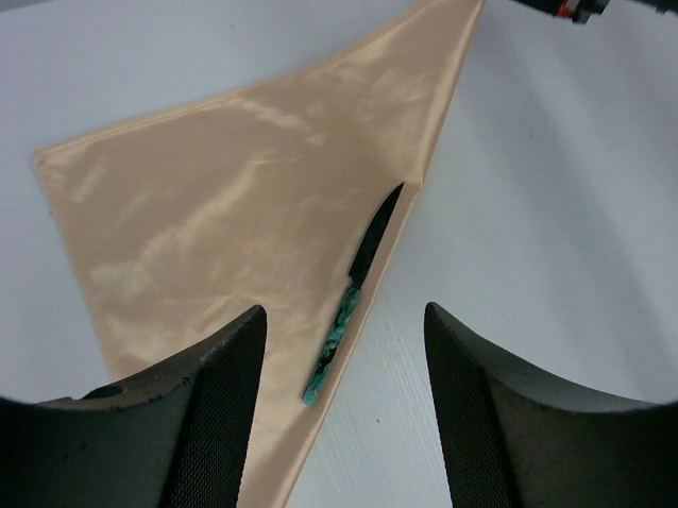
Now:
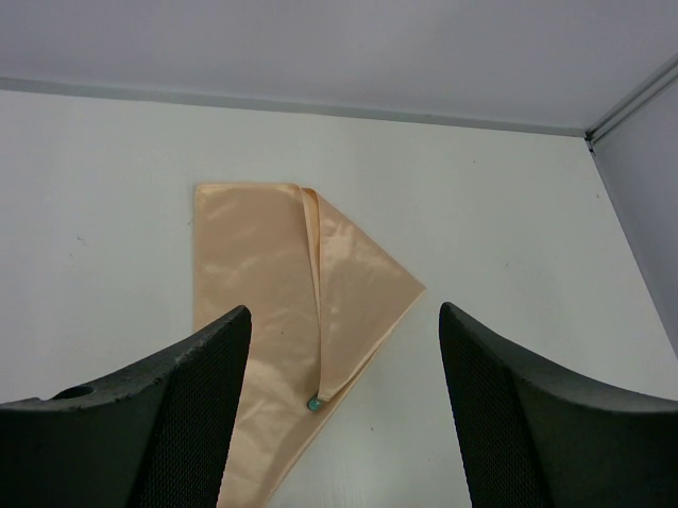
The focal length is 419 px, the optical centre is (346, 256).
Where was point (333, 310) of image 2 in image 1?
[292, 278]
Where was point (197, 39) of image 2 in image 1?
out of view
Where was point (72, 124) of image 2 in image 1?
out of view
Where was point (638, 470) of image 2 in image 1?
on the gripper
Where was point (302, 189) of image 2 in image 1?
[198, 109]
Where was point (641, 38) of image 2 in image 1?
out of view
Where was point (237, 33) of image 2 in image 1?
out of view
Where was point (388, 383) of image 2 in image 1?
[392, 352]
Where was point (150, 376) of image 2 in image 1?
on the gripper
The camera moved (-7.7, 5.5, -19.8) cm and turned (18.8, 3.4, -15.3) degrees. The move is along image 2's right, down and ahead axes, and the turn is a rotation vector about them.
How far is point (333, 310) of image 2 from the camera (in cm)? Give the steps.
Match in image 1: (292, 278)
Lens distortion: small
With the camera's turn undone = (292, 278) rotated by (-18.8, -3.4, 15.3) degrees = (238, 402)
Disparity in x = 238 - 333 = -95 px
Pixels from centre = 238 - 346 = -108 px
Depth = (focal length · move right - pixels from centre · move ahead) / disparity = (419 · (-7.7) - (-108) · (-19.8)) / (-95) = (-3226.3 - 2138.4) / (-95) = -5364.7 / (-95) = 56.5 cm
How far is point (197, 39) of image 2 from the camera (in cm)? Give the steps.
Match in image 1: out of view, so can't triangulate
Depth by eye ≈ 56.2 cm
